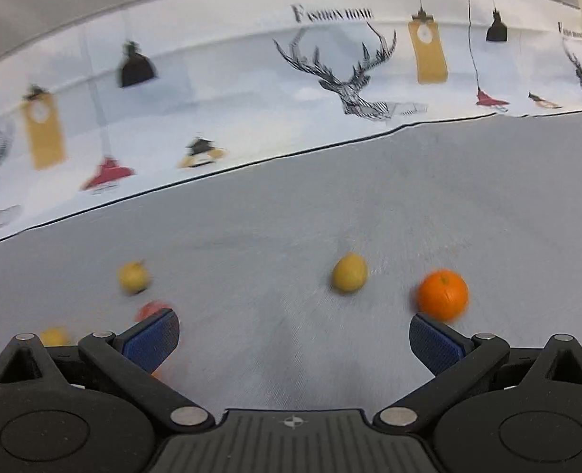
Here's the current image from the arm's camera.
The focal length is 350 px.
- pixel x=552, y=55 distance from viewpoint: 51.7 centimeters
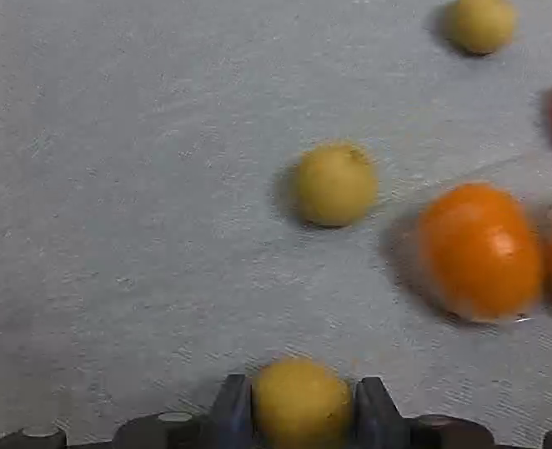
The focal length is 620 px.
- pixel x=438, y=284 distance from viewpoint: 17.2 centimeters
